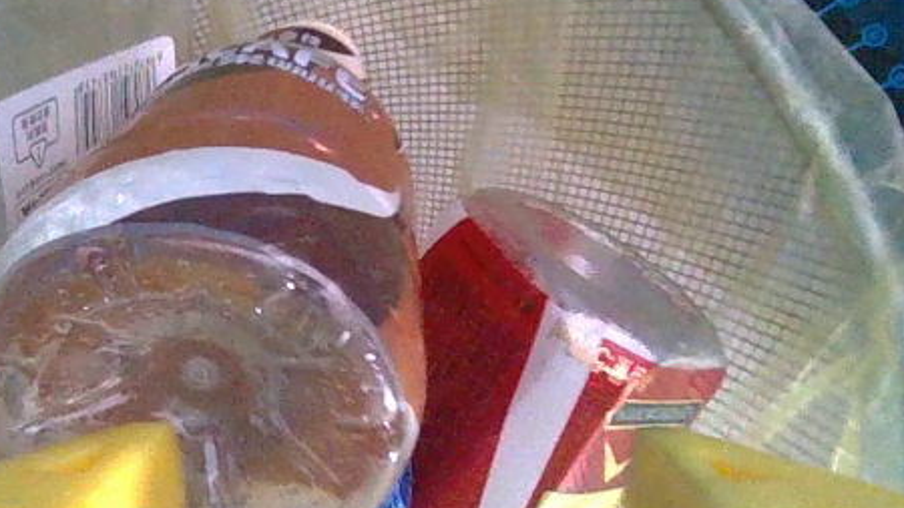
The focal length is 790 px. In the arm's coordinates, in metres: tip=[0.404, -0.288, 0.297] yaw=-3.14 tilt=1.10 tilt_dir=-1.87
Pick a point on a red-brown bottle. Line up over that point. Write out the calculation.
Red-brown bottle: pixel (201, 362)
Spot straight below the gripper: (391, 468)
Offset right in the picture: about -0.024 m
Offset up in the picture: about 0.009 m
Picture right, in the arm's axes = (cos(yaw), sin(yaw)) = (cos(-3.14), sin(-3.14)) = (-1.000, -0.002)
Picture up, in the arm's axes = (-sin(yaw), cos(yaw)) = (0.002, -1.000)
Move = offset right * picture right + offset up * picture up = -0.024 * (-1.000, -0.002) + 0.009 * (0.002, -1.000) = (0.024, -0.009) m
New position = tip + move = (0.404, -0.288) + (0.024, -0.009) = (0.428, -0.297) m
Distance to move = sqrt(0.024^2 + (-0.009)^2) = 0.026 m
Lined up to begin with (within 0.02 m)? 0.026 >= 0.02, so no
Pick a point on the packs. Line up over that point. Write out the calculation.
Packs: pixel (533, 400)
Spot straight below the gripper: (391, 468)
Offset right in the picture: about 0.055 m
Offset up in the picture: about 0.025 m
Picture right, in the arm's axes = (cos(yaw), sin(yaw)) = (cos(-3.14), sin(-3.14)) = (-1.000, -0.002)
Picture up, in the arm's axes = (-sin(yaw), cos(yaw)) = (0.002, -1.000)
Move = offset right * picture right + offset up * picture up = 0.055 * (-1.000, -0.002) + 0.025 * (0.002, -1.000) = (-0.055, -0.025) m
New position = tip + move = (0.404, -0.288) + (-0.055, -0.025) = (0.349, -0.313) m
Distance to move = sqrt((-0.055)^2 + (-0.025)^2) = 0.060 m
Lined up to begin with (within 0.02 m)? 0.060 >= 0.02, so no
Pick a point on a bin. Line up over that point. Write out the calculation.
Bin: pixel (754, 99)
Spot straight below the gripper: (391, 468)
Offset right in the picture: about 0.097 m
Offset up in the picture: about 0.094 m
Picture right, in the arm's axes = (cos(yaw), sin(yaw)) = (cos(-3.14), sin(-3.14)) = (-1.000, -0.002)
Picture up, in the arm's axes = (-sin(yaw), cos(yaw)) = (0.002, -1.000)
Move = offset right * picture right + offset up * picture up = 0.097 * (-1.000, -0.002) + 0.094 * (0.002, -1.000) = (-0.097, -0.094) m
New position = tip + move = (0.404, -0.288) + (-0.097, -0.094) = (0.307, -0.382) m
Distance to move = sqrt((-0.097)^2 + (-0.094)^2) = 0.135 m
Lined up to begin with (within 0.02 m)? 0.135 >= 0.02, so no
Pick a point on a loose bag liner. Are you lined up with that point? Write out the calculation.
Loose bag liner: pixel (874, 302)
Spot straight below the gripper: (391, 468)
Offset right in the picture: about 0.115 m
Offset up in the picture: about 0.045 m
Picture right, in the arm's axes = (cos(yaw), sin(yaw)) = (cos(-3.14), sin(-3.14)) = (-1.000, -0.002)
Picture up, in the arm's axes = (-sin(yaw), cos(yaw)) = (0.002, -1.000)
Move = offset right * picture right + offset up * picture up = 0.115 * (-1.000, -0.002) + 0.045 * (0.002, -1.000) = (-0.115, -0.045) m
New position = tip + move = (0.404, -0.288) + (-0.115, -0.045) = (0.289, -0.333) m
Distance to move = sqrt((-0.115)^2 + (-0.045)^2) = 0.123 m
Lined up (within 0.02 m)? 0.123 >= 0.02, so no
